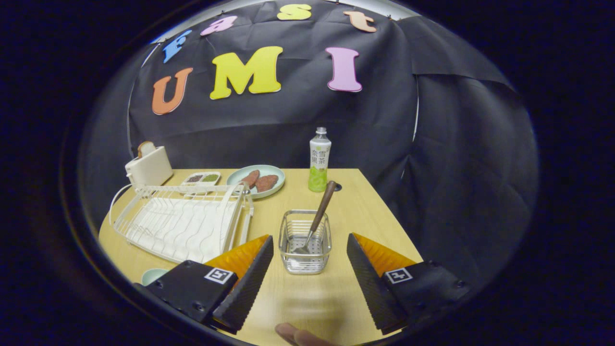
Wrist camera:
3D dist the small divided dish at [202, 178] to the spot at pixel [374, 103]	32.9 in.
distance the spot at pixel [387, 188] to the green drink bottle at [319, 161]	22.4 in.
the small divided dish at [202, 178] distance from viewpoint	20.1 in.
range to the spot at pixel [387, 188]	31.4 in.
